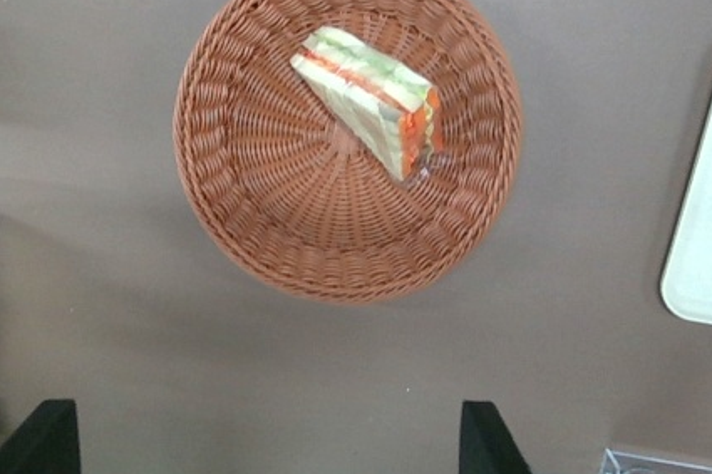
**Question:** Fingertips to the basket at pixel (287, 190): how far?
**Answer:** Looks like 17.4 in.

